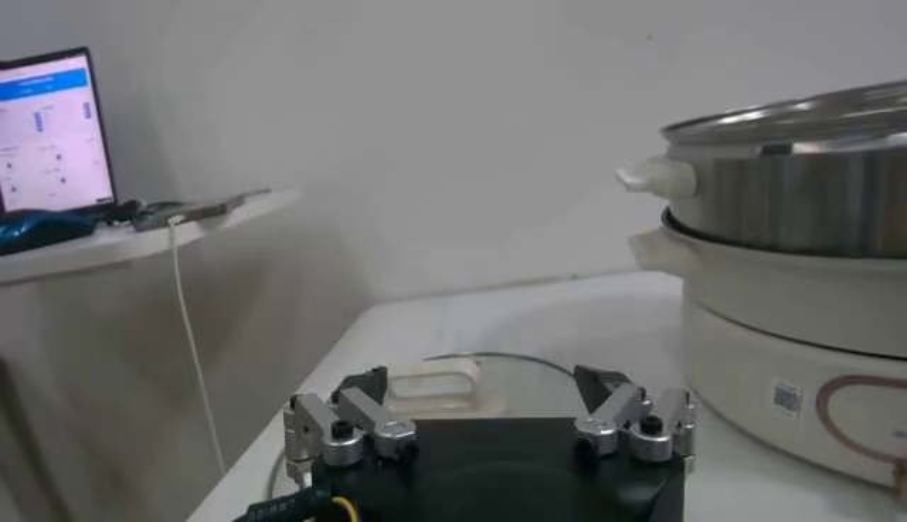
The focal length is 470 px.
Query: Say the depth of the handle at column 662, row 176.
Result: ~33 centimeters.
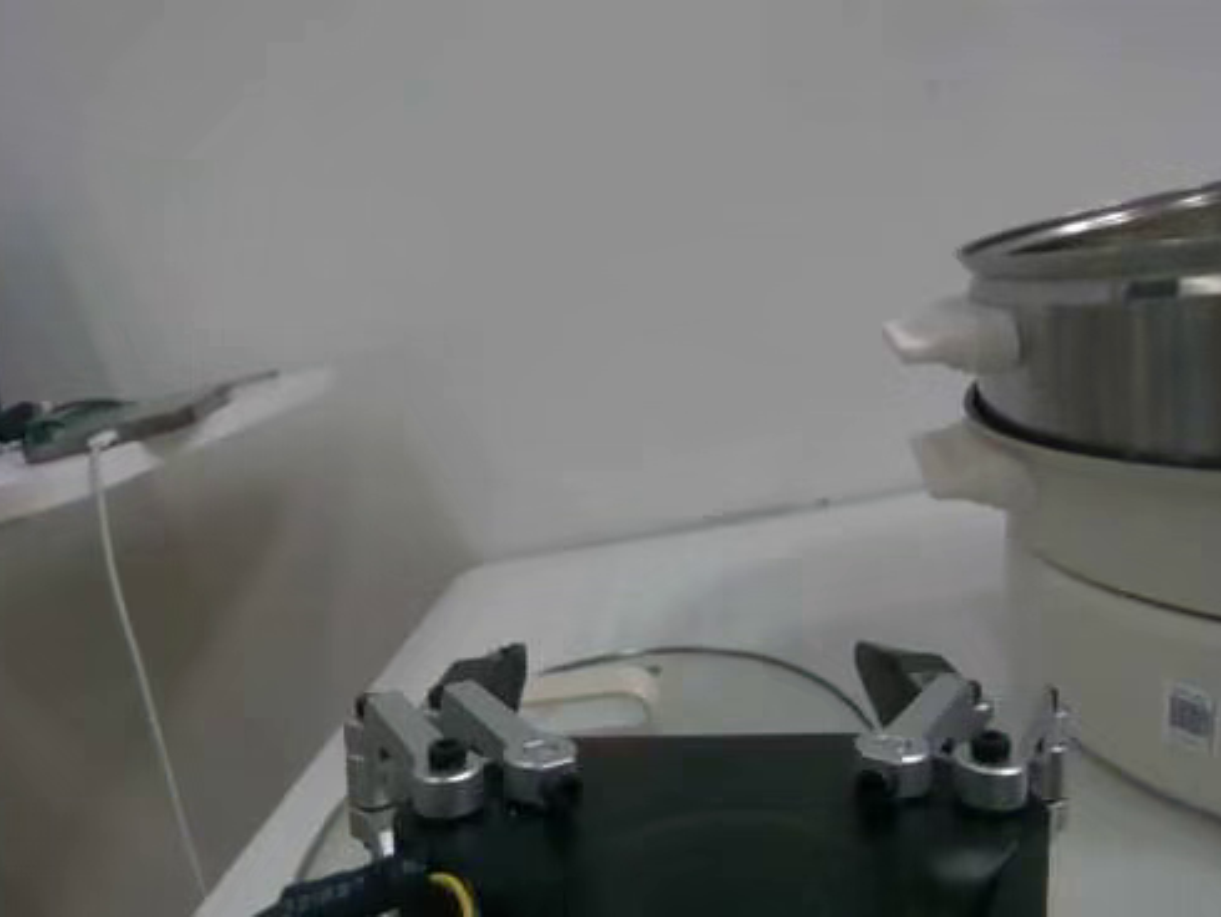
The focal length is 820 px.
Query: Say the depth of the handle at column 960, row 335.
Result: ~33 centimeters.
